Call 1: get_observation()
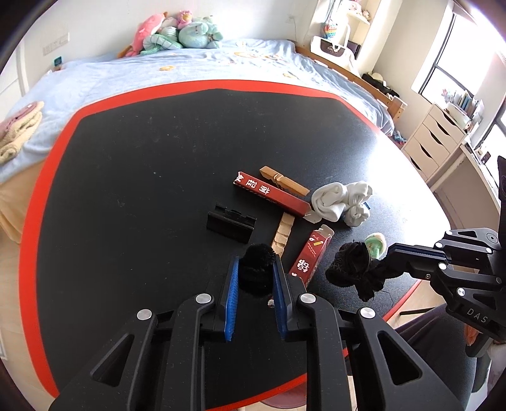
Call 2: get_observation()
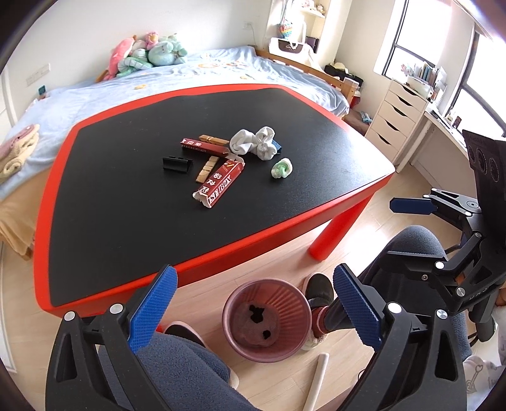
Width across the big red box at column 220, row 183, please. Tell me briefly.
roughly 2.7 cm
